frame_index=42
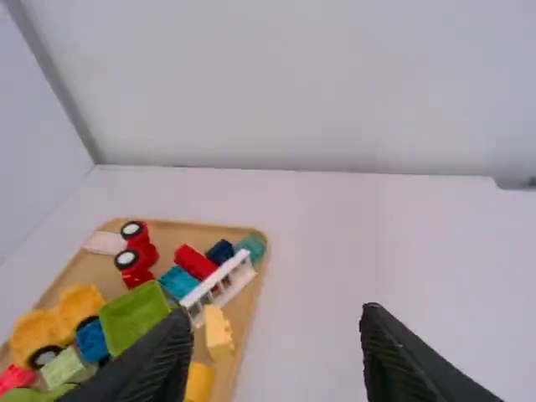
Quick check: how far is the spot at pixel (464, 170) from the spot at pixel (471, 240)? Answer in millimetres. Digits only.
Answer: 172
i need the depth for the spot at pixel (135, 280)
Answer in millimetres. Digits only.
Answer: 378
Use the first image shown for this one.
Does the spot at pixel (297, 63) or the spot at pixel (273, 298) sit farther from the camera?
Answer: spot at pixel (297, 63)
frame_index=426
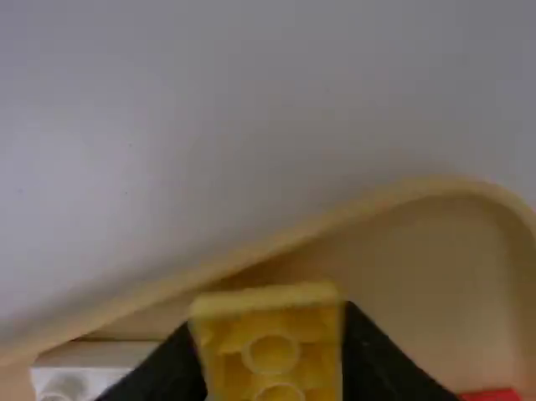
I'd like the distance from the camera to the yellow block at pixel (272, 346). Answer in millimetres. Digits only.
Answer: 76
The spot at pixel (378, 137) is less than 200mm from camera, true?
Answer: Yes.
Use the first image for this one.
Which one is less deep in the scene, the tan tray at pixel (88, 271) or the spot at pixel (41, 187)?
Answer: tan tray at pixel (88, 271)
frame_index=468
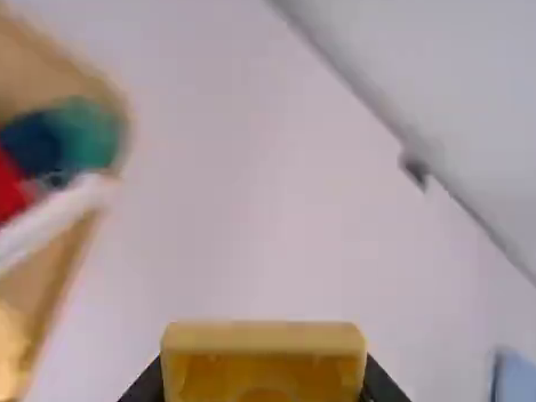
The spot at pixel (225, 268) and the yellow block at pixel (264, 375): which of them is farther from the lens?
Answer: spot at pixel (225, 268)
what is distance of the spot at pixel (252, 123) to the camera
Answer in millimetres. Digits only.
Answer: 363
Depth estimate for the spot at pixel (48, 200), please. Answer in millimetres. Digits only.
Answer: 213
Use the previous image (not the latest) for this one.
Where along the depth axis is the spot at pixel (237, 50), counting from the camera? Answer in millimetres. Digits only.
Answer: 75
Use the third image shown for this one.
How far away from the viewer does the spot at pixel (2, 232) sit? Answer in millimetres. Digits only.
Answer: 196
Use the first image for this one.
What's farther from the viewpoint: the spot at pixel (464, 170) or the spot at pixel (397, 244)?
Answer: spot at pixel (464, 170)
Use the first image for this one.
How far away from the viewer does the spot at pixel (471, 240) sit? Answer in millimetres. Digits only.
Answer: 423
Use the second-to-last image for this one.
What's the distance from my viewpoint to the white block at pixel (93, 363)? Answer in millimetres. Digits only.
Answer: 91
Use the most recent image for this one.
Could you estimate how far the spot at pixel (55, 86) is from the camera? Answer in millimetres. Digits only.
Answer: 250
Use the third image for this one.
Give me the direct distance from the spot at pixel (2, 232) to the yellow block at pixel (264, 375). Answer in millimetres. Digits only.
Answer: 175
